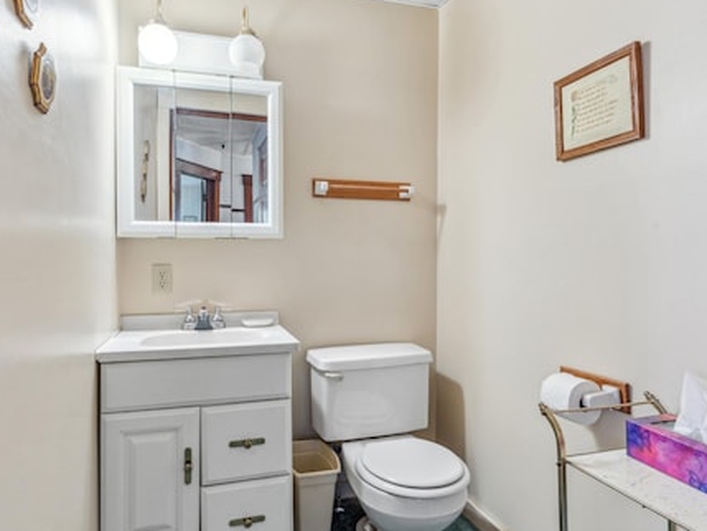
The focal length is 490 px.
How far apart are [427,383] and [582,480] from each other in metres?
0.73

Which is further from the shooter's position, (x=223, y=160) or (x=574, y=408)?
(x=223, y=160)

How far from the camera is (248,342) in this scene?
176 cm

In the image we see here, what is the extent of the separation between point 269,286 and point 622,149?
145cm

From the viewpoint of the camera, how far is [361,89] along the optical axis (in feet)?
7.60

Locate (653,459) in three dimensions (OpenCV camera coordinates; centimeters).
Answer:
(71, 46, 120)

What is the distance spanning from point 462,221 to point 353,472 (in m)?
1.14

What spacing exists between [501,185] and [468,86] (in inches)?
20.8

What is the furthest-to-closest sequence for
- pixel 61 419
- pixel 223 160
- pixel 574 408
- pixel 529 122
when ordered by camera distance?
pixel 223 160, pixel 529 122, pixel 574 408, pixel 61 419

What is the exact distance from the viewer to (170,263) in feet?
6.75

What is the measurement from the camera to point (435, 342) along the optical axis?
8.00 feet

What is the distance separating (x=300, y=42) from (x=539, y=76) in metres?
1.08

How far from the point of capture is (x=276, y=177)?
84.1 inches

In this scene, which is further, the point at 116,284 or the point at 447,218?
the point at 447,218

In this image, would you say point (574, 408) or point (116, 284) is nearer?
point (574, 408)

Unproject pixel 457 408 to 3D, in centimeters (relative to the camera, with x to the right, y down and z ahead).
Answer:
(47, 64, 226)

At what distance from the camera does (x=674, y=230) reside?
1274 millimetres

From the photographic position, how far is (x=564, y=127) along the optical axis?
1609 millimetres

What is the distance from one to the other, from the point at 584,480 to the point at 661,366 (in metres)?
0.48

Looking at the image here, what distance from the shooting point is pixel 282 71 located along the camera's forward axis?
219 centimetres

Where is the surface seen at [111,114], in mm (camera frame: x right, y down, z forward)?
(-927, -578, 1855)

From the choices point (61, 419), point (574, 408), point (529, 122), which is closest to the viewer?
point (61, 419)

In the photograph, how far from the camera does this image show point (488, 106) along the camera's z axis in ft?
6.63
